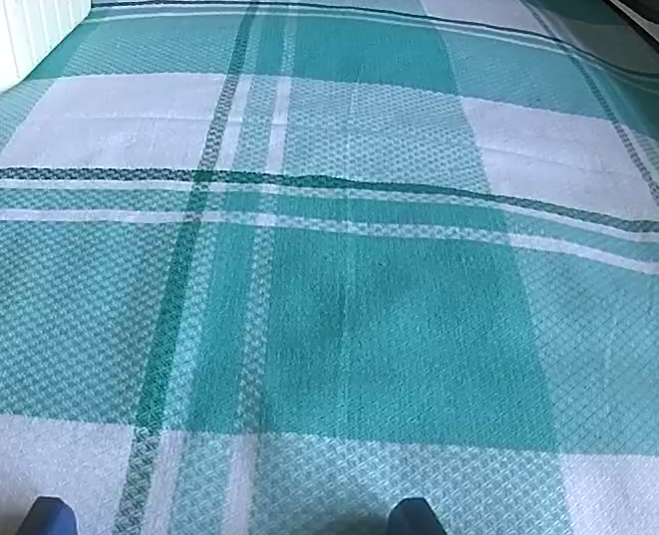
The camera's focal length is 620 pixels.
depth at the spot at x=53, y=79	24.5 centimetres
depth reading for the spot at x=113, y=411	13.0 centimetres
the spot at x=337, y=38 depth estimate	29.1 centimetres
